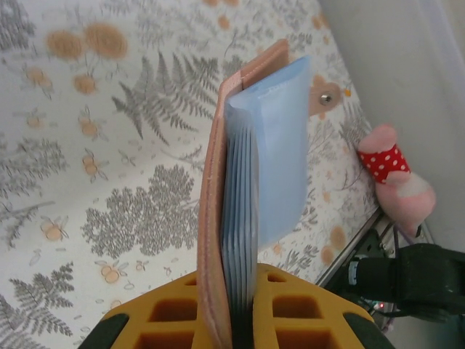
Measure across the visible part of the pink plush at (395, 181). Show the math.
Physical size ≈ 17.5 cm
Opposite edges: (367, 136), (421, 221)
Size in the image = sqrt((421 - 367)^2 + (221 - 136)^2) = 101 px
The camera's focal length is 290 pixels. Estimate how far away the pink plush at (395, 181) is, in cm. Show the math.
Depth = focal length * physical size / size in the image = 290 * 17.5 / 101 = 50.2 cm
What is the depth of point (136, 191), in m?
0.275
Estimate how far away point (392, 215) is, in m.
0.518
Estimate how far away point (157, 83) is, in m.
0.313
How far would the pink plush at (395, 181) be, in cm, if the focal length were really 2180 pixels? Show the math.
Depth = focal length * physical size / size in the image = 2180 * 17.5 / 101 = 377.7 cm
